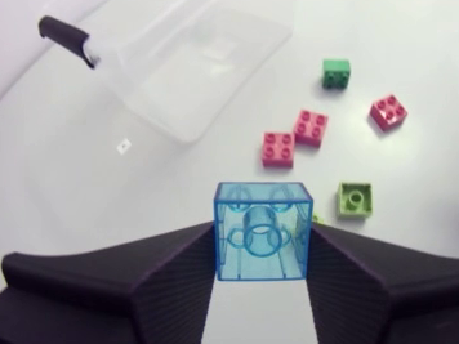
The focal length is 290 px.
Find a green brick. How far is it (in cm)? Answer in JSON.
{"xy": [353, 191], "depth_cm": 27.4}
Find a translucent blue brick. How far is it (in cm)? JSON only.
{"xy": [262, 209], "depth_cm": 9.7}
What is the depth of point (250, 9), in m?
0.265
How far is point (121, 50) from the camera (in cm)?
16.0
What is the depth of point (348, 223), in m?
0.271
